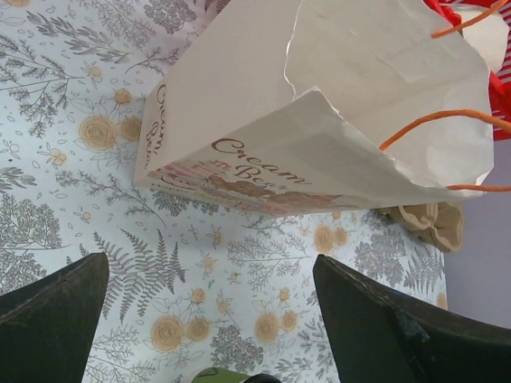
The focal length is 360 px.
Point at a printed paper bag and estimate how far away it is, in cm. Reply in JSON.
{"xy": [269, 121], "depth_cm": 21.1}
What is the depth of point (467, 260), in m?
0.754
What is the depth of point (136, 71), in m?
0.421
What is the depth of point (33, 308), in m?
0.089
